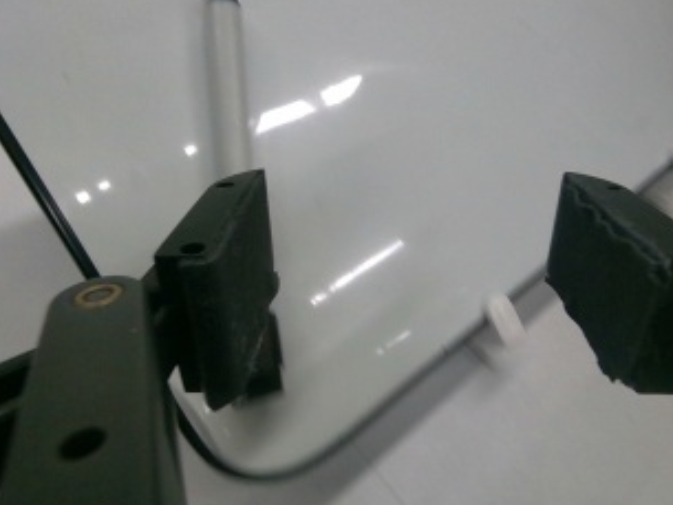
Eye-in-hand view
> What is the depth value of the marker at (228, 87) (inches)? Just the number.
5.9
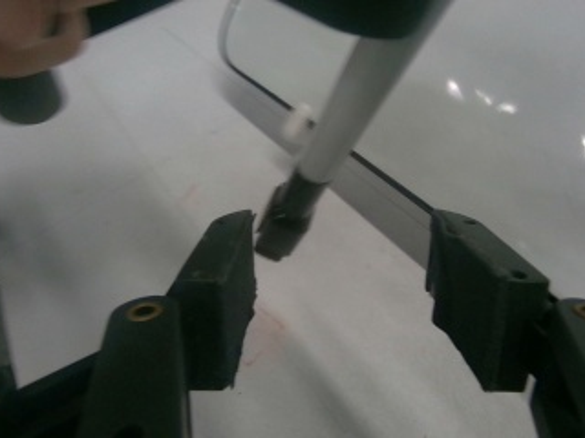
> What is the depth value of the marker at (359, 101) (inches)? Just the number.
3.1
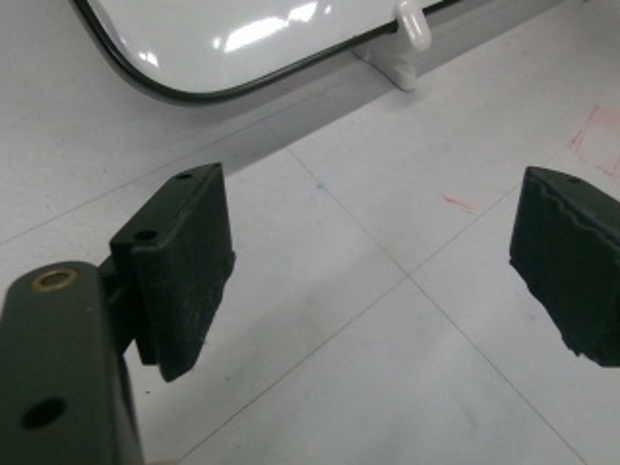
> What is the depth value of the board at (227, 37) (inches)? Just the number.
5.8
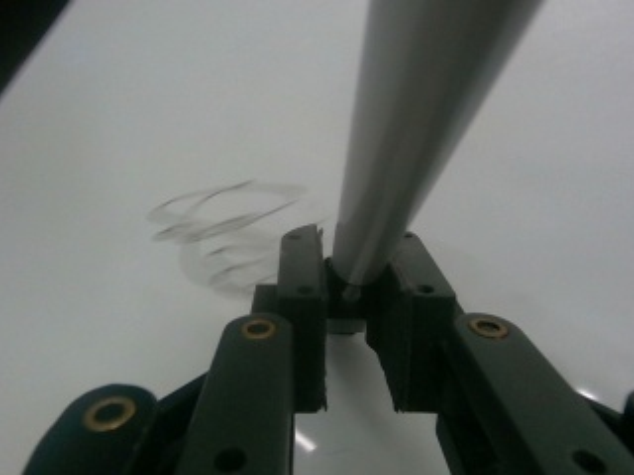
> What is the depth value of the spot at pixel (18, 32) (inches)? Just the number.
9.4
